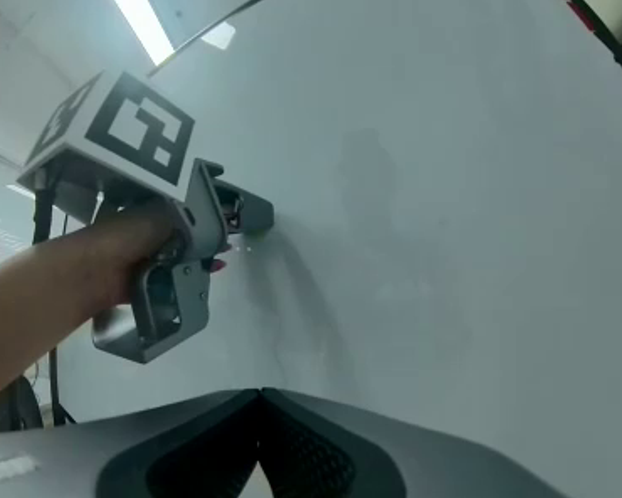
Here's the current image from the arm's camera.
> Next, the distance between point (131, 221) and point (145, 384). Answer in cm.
That's roughly 31.7 cm.
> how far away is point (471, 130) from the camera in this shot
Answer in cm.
Approximately 20.8 cm.
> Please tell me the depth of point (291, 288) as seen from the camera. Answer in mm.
I'd say 244 mm.
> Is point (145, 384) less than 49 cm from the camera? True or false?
true
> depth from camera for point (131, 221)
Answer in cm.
Roughly 12.8 cm.
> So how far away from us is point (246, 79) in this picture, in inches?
Roughly 12.9 in from the viewpoint.
